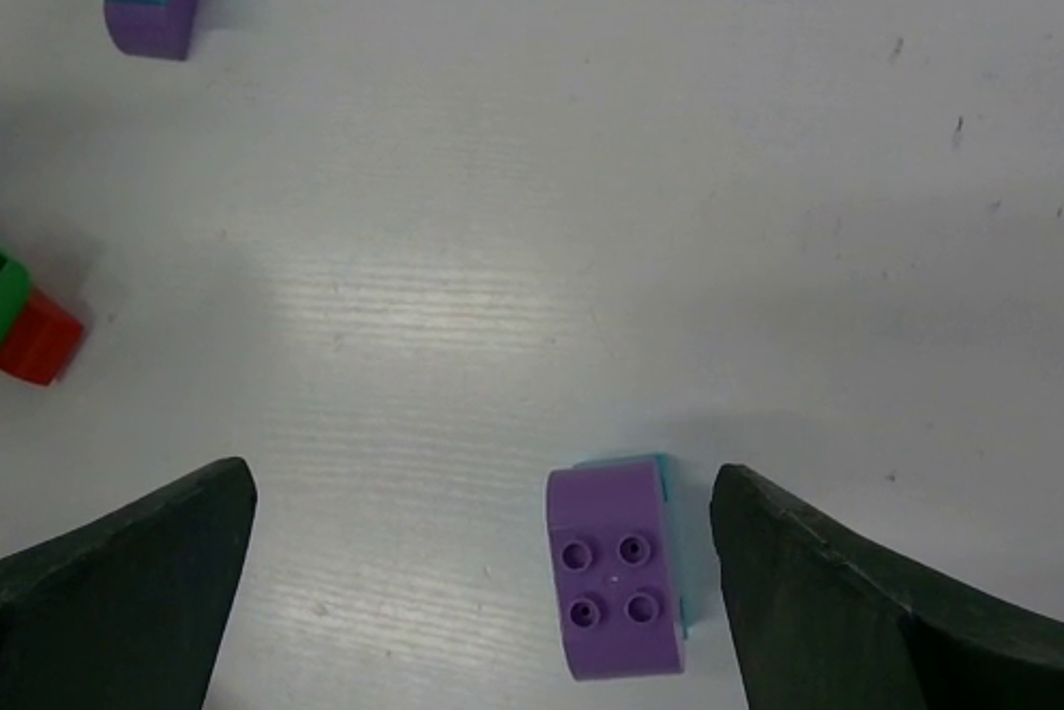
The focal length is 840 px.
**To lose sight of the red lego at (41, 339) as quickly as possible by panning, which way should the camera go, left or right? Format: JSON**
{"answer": "right"}

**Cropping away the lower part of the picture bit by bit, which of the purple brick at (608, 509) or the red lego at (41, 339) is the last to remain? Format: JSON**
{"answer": "the red lego"}

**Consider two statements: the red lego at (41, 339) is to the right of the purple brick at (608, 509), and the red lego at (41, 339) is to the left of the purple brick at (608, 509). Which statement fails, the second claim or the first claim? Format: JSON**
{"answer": "the first claim"}

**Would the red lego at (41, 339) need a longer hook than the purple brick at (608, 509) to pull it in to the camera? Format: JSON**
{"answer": "yes"}

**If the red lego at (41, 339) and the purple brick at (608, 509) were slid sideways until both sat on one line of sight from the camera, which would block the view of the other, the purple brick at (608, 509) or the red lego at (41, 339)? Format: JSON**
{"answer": "the purple brick"}

